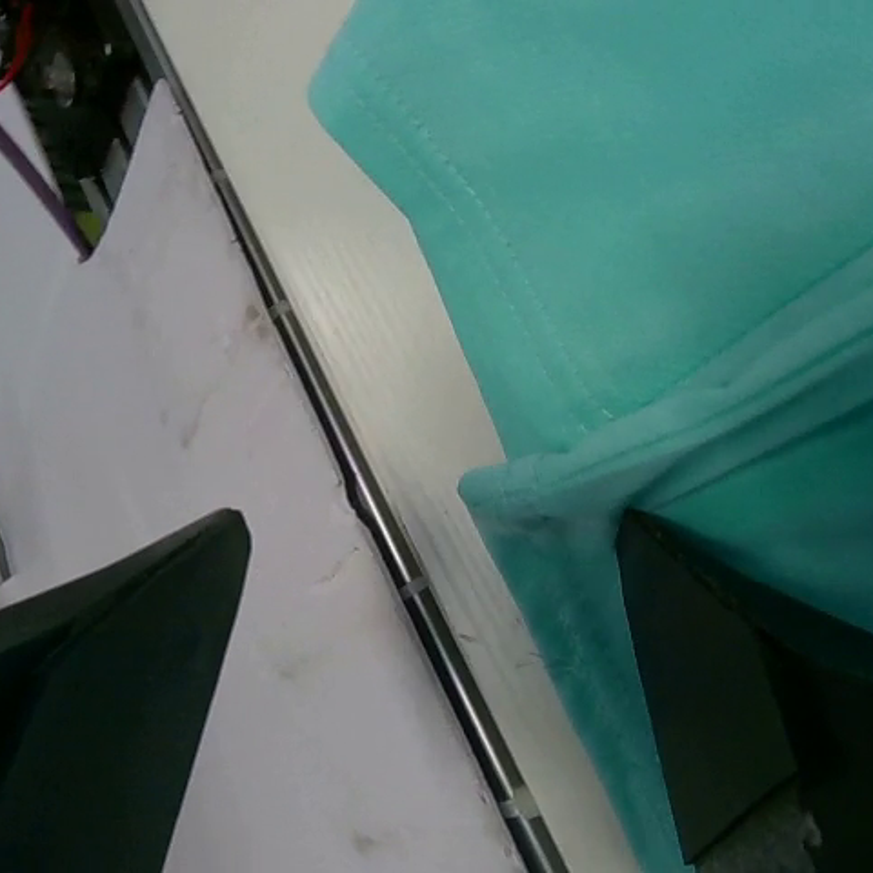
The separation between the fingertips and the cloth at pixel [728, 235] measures 7.9 cm.
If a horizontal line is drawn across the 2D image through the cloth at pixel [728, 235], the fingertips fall below it.
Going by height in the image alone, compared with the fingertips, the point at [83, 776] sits lower.
